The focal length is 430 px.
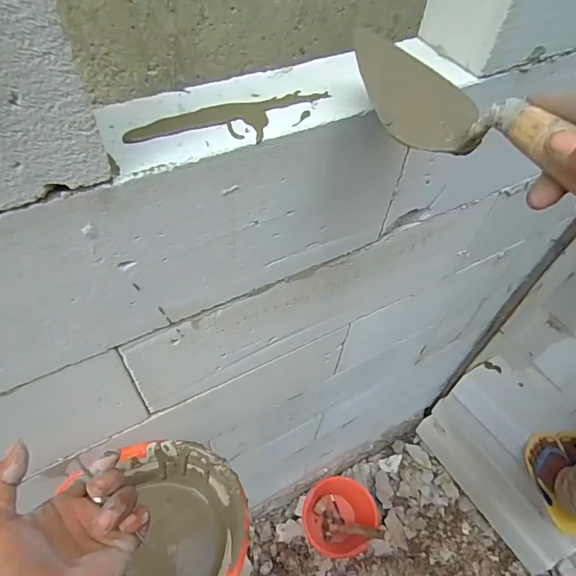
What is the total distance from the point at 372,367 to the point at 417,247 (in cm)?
42.5

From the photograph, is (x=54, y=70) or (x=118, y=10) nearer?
(x=54, y=70)

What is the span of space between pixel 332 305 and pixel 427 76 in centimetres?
33.8

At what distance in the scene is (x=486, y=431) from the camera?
1528 millimetres

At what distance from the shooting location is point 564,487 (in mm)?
1109

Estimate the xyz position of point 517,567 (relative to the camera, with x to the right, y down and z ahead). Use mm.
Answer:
(791, 965, 1400)

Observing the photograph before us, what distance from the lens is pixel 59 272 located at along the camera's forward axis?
35.5 centimetres

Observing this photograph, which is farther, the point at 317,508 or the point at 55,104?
the point at 317,508

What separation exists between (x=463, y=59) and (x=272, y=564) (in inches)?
60.68

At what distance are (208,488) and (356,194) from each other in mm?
436

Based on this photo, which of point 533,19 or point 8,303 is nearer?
point 8,303

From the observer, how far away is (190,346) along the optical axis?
535 mm

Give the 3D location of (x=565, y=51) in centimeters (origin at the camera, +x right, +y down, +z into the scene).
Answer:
(30.8, -25.8, 50.3)

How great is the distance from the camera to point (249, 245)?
1.497ft

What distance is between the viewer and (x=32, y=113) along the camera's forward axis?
0.874 ft

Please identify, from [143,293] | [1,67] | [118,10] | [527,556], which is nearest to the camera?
[1,67]

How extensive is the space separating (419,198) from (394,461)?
141.1cm

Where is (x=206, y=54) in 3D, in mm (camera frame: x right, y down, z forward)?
(-107, -303, 595)

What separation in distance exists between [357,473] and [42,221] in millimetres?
1638

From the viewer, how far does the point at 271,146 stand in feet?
1.238

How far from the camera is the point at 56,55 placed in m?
0.253

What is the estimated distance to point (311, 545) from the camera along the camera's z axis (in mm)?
1367

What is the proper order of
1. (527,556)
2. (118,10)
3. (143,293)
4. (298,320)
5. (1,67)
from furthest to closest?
(527,556), (298,320), (118,10), (143,293), (1,67)
